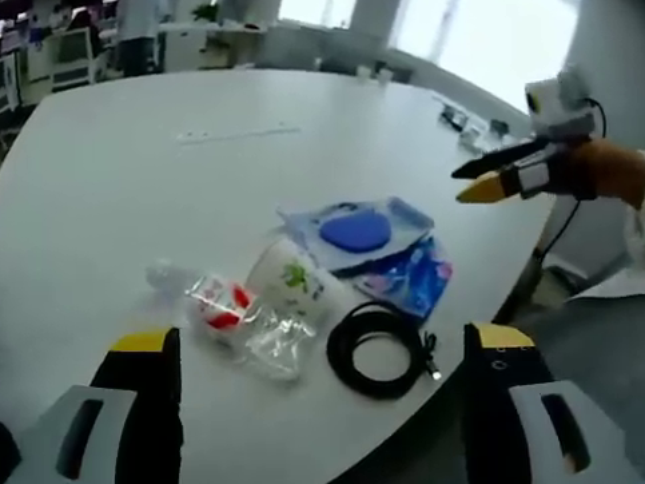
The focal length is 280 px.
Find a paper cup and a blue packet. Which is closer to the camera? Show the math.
Paper cup: at (286, 277), depth ≈ 26.3 cm
Blue packet: at (410, 280), depth ≈ 32.5 cm
Depths: 26.3 < 32.5
Answer: paper cup
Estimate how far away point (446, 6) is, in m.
1.939
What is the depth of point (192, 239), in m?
0.340
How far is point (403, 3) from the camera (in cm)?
227.1
